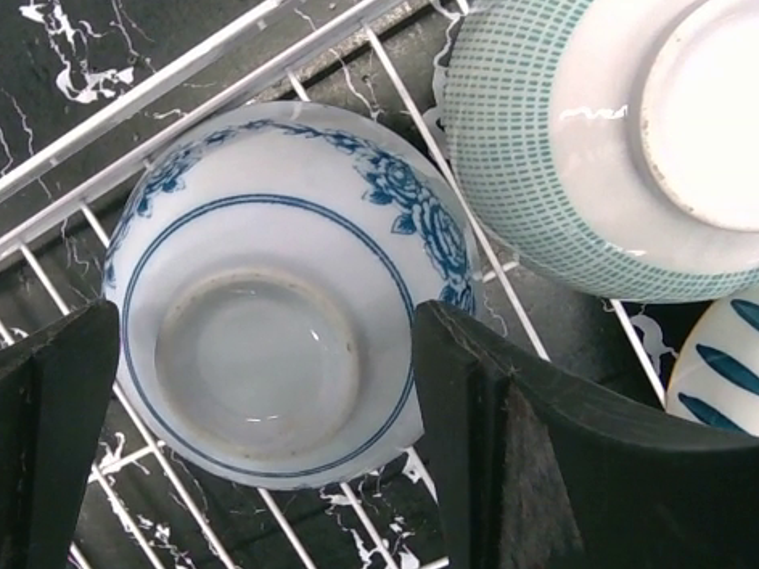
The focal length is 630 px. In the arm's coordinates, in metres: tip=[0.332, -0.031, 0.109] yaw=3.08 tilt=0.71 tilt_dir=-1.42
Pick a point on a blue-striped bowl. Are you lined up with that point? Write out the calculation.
Blue-striped bowl: pixel (750, 364)
Going straight down, the gripper lands at: (266, 311)
Error right in the picture ≈ 0.122 m
Error up in the picture ≈ -0.017 m
Picture right, in the arm's axes = (cos(yaw), sin(yaw)) = (cos(3.08), sin(3.08)) = (-0.998, 0.062)
Picture up, in the arm's axes = (-sin(yaw), cos(yaw)) = (-0.062, -0.998)
Move = error right × picture right + error up × picture up = 0.122 × (-0.998, 0.062) + (-0.017) × (-0.062, -0.998) = (-0.121, 0.025) m
Target = tip + move = (0.332, -0.031) + (-0.121, 0.025) = (0.211, -0.006) m
Length of the move = √((-0.121)² + 0.025²) = 0.124 m
Lined up (within 0.02 m)? 0.124 ≥ 0.02, so no
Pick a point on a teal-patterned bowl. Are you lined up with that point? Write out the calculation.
Teal-patterned bowl: pixel (637, 90)
Going straight down, the gripper lands at: (266, 311)
Error right in the picture ≈ 0.077 m
Error up in the picture ≈ 0.051 m
Picture right, in the arm's axes = (cos(yaw), sin(yaw)) = (cos(3.08), sin(3.08)) = (-0.998, 0.062)
Picture up, in the arm's axes = (-sin(yaw), cos(yaw)) = (-0.062, -0.998)
Move = error right × picture right + error up × picture up = 0.077 × (-0.998, 0.062) + 0.051 × (-0.062, -0.998) = (-0.080, -0.046) m
Target = tip + move = (0.332, -0.031) + (-0.080, -0.046) = (0.252, -0.077) m
Length of the move = √((-0.080)² + (-0.046)²) = 0.092 m
Lined up (within 0.02 m)? 0.092 ≥ 0.02, so no
